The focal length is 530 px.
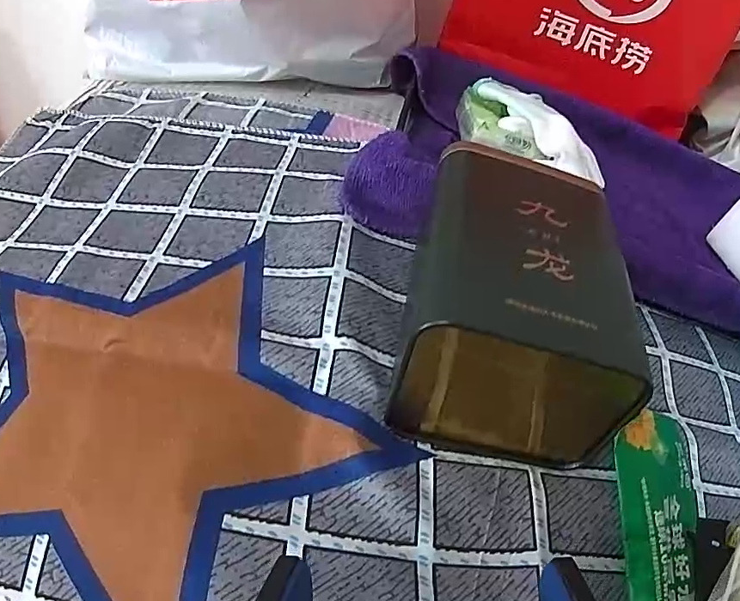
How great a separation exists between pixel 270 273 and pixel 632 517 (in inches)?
6.94

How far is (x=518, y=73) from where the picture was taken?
399 millimetres

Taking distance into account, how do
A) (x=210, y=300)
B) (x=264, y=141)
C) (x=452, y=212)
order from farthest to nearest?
(x=264, y=141), (x=210, y=300), (x=452, y=212)

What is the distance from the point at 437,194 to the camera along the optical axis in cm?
20.2

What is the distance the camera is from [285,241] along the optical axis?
249 millimetres

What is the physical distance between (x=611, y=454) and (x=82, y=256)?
252 mm

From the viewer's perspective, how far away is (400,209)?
10.09 inches

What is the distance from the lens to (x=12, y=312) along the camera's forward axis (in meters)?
0.193

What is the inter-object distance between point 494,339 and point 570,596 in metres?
0.076

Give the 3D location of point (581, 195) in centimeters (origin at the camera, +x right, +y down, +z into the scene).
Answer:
(8.9, -5.0, 21.6)

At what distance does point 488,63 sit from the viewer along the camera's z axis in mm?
399

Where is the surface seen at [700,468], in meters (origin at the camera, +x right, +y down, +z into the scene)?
(0.150, 0.069, 0.198)

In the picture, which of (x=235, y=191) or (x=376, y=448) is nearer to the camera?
(x=376, y=448)

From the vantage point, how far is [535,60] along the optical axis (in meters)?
0.390

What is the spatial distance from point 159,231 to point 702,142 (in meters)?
0.472

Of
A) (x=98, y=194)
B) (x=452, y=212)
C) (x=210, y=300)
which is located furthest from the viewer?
(x=98, y=194)

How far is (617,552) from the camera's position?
0.163 m

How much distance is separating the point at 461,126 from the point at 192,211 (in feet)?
0.588

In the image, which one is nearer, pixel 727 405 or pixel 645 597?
pixel 645 597

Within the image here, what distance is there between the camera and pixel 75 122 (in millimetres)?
302

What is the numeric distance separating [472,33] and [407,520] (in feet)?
1.234

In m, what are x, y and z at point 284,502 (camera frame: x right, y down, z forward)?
(-0.028, 0.064, 0.159)
